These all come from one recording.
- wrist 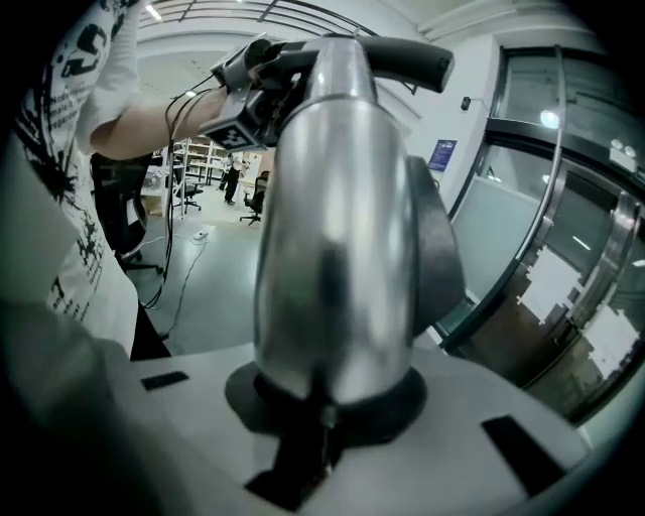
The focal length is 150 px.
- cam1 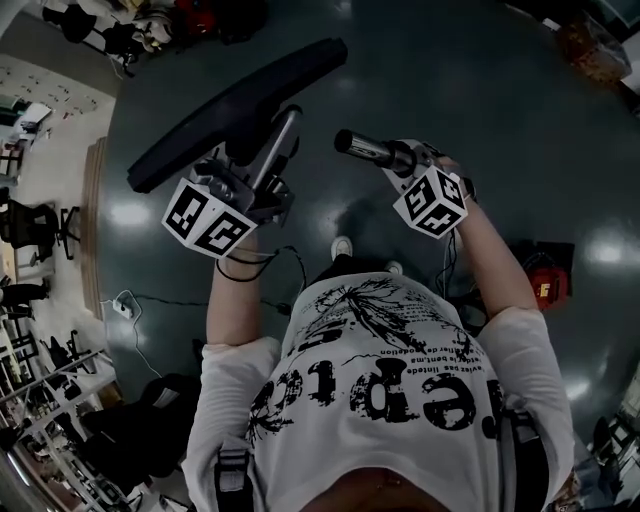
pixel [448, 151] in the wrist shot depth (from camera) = 1299 mm
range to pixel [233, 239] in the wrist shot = 1844 mm
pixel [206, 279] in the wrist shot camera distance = 1118 mm
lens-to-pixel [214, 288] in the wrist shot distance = 1083 mm
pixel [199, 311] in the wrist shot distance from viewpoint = 861 mm
